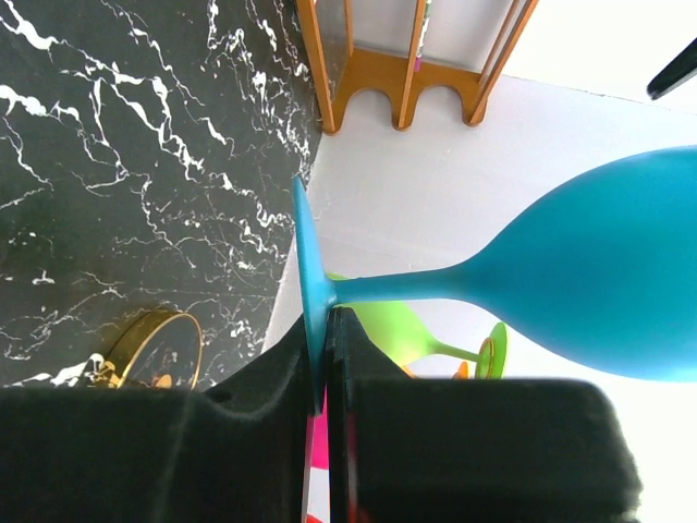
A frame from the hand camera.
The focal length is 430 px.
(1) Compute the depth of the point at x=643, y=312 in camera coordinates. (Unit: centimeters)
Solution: 11.7 centimeters.
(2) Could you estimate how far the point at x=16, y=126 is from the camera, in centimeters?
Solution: 21.7 centimeters.
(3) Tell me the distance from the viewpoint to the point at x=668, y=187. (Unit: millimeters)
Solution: 120 millimeters.
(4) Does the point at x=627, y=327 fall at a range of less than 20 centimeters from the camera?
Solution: Yes.
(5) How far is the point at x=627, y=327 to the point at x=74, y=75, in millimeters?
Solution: 294 millimeters.
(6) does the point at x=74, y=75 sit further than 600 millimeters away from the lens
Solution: No.
